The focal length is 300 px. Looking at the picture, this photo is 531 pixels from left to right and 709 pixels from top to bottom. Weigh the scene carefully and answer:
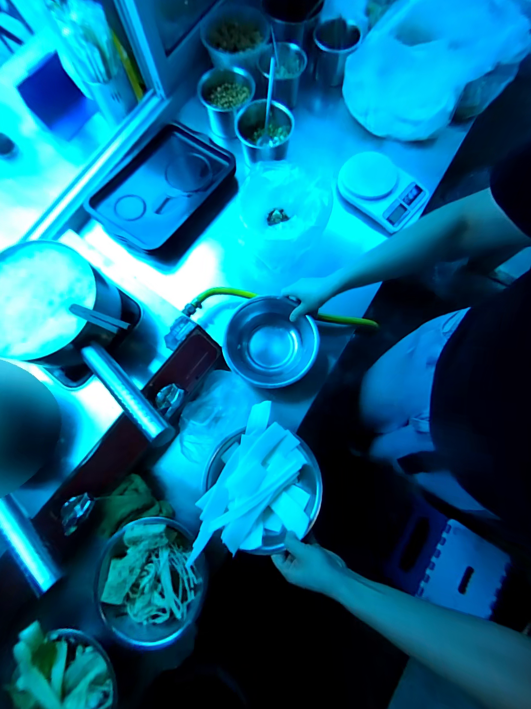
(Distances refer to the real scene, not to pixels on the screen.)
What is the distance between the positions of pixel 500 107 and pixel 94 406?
129.4 centimetres

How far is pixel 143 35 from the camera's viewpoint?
631mm

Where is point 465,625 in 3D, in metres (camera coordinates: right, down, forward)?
(0.222, 0.300, 0.329)

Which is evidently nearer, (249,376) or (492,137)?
(249,376)

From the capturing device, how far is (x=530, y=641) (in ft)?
0.996

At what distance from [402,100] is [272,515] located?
95.5 cm

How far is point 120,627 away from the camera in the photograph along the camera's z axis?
0.486m

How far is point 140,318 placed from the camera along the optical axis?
52.9 cm

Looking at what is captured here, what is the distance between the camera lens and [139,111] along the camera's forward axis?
2.501 feet

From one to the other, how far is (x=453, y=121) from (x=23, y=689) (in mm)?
1430

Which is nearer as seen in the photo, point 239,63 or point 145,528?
point 145,528

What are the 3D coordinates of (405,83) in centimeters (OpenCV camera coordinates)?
(33.4, -64.7, 70.8)

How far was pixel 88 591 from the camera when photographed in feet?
1.764

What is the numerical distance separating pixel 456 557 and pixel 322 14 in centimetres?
157.9

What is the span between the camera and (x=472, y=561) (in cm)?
94.7

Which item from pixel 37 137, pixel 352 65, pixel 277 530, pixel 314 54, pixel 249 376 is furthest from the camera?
pixel 37 137

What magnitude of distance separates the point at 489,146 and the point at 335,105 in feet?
1.716

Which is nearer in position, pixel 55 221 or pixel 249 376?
pixel 249 376

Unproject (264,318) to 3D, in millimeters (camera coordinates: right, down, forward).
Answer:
(-1, -75, 618)

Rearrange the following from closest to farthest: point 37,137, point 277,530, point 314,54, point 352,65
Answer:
point 277,530 < point 352,65 < point 314,54 < point 37,137

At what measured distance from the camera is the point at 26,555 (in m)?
0.345

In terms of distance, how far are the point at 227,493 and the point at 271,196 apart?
586mm

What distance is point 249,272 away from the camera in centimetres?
70.0
